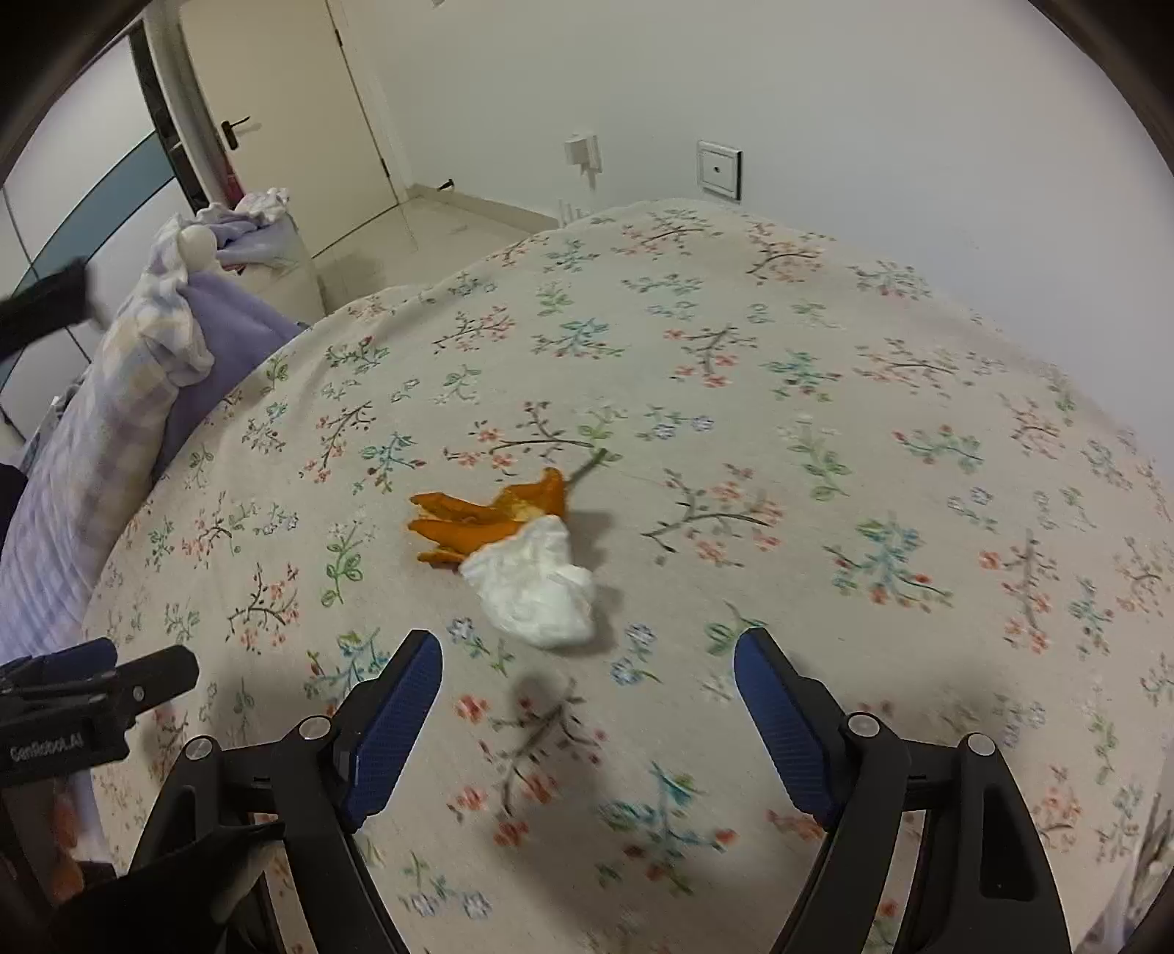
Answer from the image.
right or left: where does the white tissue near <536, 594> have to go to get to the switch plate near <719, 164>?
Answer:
right
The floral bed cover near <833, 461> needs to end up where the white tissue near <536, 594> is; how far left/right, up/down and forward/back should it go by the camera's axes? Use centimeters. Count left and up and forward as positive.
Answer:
[12.3, -4.8, -3.5]
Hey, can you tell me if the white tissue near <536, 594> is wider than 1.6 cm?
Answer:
Yes
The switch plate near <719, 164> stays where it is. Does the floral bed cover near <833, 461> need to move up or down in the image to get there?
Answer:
up
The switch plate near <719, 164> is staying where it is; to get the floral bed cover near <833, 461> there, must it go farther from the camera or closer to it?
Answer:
farther
